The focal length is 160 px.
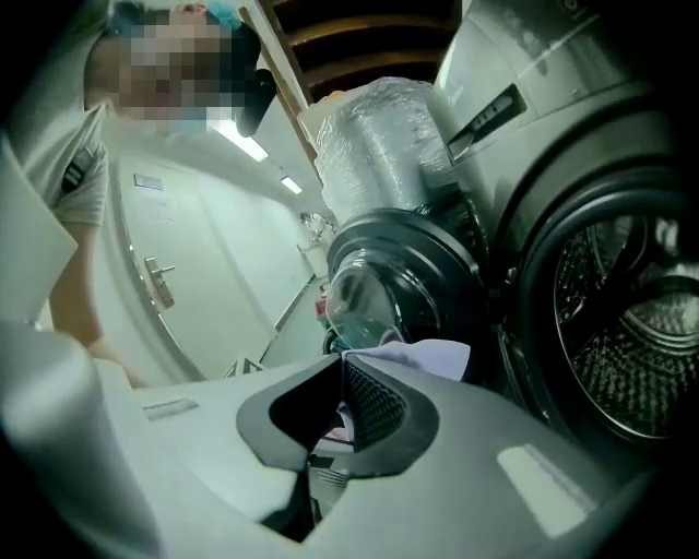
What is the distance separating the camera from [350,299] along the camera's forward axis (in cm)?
38.1

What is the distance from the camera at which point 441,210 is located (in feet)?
1.244

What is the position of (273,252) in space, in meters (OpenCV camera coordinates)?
(-1.187, -0.380, 2.471)

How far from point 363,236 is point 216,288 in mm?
1463

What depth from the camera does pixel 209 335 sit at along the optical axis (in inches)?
38.19

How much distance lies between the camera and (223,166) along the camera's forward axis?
69.85 inches

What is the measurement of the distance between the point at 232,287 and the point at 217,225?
715 mm

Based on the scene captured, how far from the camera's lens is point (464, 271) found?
24.2cm

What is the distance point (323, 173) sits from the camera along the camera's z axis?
0.602m

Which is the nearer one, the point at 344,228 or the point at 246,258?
the point at 344,228

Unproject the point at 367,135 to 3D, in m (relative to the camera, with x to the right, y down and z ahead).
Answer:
(0.052, -0.379, 0.361)

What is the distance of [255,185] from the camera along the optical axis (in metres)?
2.576

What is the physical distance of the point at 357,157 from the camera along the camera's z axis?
1.350 ft

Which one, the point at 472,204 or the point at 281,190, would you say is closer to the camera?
the point at 472,204

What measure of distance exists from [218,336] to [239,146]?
208.1 centimetres

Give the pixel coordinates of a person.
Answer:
[66,217]

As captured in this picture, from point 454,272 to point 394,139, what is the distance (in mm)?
370

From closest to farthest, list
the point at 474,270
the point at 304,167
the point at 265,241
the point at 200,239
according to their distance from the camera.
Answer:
the point at 474,270, the point at 200,239, the point at 265,241, the point at 304,167
